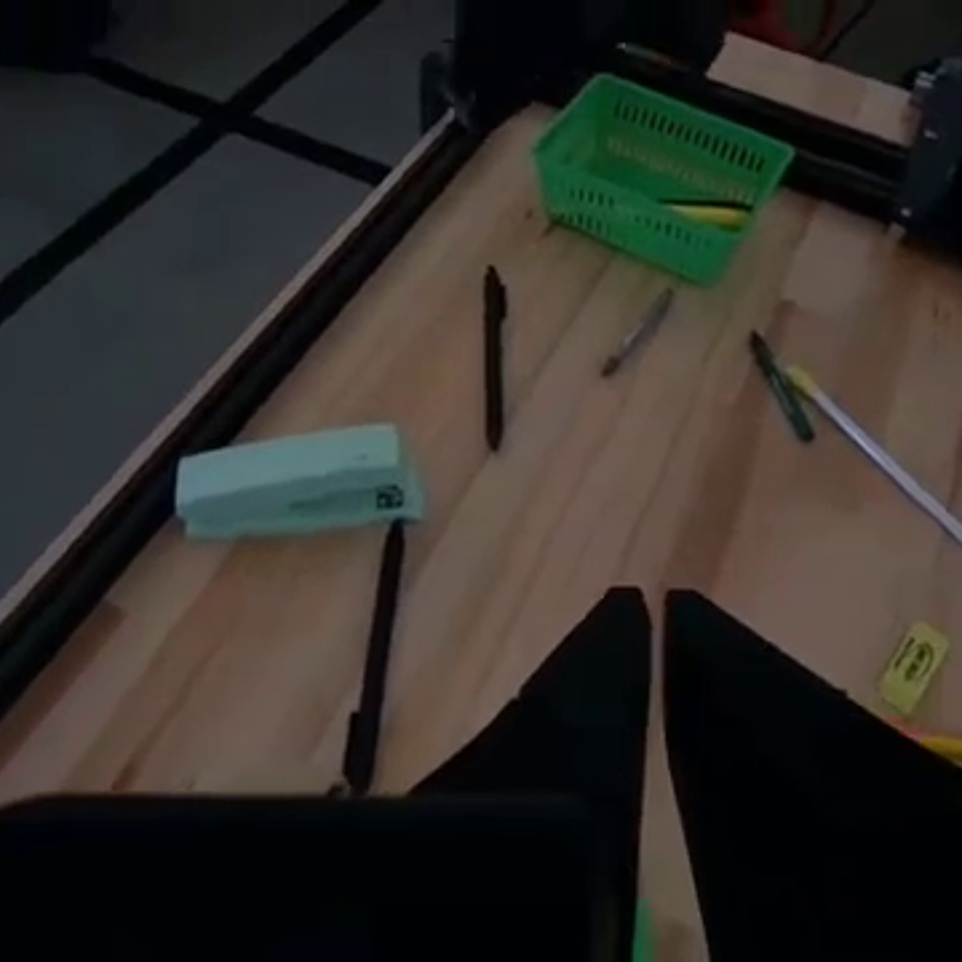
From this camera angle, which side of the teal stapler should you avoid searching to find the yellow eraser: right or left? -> Left.
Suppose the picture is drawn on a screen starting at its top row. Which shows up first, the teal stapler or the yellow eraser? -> The teal stapler.
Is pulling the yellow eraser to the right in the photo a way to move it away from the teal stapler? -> Yes.
